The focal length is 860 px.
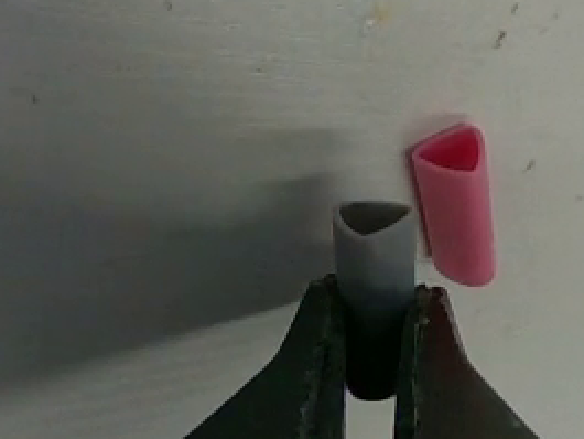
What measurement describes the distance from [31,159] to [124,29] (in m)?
0.022

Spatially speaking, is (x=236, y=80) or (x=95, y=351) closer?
(x=236, y=80)

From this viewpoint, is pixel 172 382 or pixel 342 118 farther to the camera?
pixel 172 382

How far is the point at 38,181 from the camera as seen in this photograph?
4.85 inches

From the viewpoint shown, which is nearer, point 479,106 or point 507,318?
point 479,106

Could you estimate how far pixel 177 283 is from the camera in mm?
144

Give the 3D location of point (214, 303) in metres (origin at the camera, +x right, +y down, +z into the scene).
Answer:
(-0.012, 0.014, 0.149)

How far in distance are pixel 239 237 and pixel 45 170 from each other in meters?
0.033

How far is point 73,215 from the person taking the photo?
0.422ft

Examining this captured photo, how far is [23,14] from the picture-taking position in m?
0.109

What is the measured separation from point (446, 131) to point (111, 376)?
0.225 ft

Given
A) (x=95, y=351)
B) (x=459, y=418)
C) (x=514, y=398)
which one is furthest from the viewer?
(x=514, y=398)

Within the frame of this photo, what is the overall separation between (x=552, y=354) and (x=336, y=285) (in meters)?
0.086

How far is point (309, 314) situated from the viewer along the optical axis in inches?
5.11

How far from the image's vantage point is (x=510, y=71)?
144mm

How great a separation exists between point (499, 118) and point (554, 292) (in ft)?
0.185

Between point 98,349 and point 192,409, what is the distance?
0.026m

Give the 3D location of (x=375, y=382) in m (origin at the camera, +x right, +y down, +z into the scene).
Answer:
(0.013, 0.026, 0.137)

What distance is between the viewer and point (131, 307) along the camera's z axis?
14.3cm

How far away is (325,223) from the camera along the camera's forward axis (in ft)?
0.486

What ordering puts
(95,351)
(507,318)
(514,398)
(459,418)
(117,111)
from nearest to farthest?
(459,418) → (117,111) → (95,351) → (507,318) → (514,398)

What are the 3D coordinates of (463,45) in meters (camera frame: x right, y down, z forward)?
(0.028, -0.028, 0.137)

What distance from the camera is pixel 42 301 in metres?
0.136
